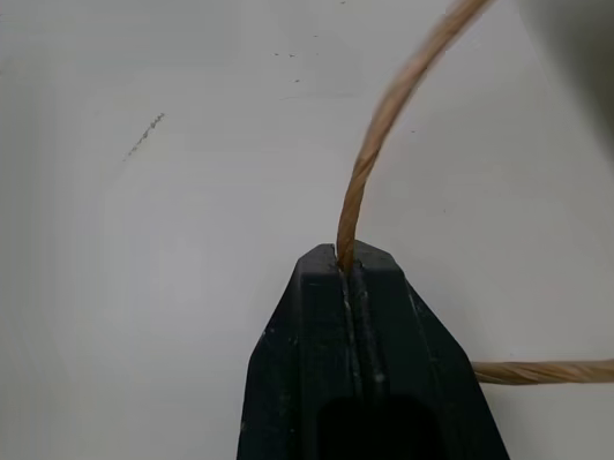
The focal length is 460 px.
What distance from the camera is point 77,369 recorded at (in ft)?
0.324

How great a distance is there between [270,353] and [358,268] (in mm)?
21

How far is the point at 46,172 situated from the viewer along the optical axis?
0.392ft

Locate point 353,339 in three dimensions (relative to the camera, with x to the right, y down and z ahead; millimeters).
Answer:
(7, 16, 68)

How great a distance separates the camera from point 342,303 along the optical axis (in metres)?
0.072

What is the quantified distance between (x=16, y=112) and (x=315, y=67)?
0.290 ft

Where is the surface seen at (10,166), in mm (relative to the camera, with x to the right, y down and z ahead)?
(-81, -17, 120)

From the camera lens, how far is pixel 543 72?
0.130 metres

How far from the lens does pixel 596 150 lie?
0.126m

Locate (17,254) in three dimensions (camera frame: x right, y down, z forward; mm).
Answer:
(-71, 6, 110)

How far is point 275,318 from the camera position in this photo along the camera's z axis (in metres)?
0.074

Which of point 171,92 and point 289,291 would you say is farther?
point 171,92

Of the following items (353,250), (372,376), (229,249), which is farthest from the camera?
(229,249)

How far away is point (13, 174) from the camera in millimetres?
119

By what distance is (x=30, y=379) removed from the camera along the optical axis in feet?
0.320

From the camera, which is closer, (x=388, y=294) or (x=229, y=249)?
(x=388, y=294)

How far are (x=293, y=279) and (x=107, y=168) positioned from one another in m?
0.071

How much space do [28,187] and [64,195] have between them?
0.035ft

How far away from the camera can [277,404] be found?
61 millimetres

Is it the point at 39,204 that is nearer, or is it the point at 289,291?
the point at 289,291

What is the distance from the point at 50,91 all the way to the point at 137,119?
1.17 inches

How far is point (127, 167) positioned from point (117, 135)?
0.012m

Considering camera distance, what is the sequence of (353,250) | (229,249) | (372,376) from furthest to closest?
(229,249) > (353,250) > (372,376)
